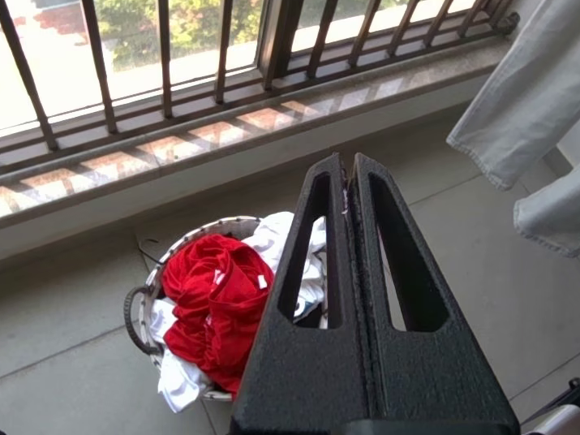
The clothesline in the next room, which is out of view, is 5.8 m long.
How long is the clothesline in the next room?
The clothesline in the next room is 5.8 m long.

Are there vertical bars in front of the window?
Yes, a row of dark vertical bars stands in front of the window.

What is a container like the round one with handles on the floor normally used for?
Holding laundry.

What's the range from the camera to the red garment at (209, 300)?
3.1 ft

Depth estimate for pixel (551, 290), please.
5.3 ft

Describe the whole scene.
A black gripper reaches over a tiled floor towards a round basket of red and white clothes. Behind it, sunlight comes through a window with dark bars and falls on a ledge. Light-coloured fabric hangs at the upper right.

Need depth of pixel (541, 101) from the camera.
3.1 ft

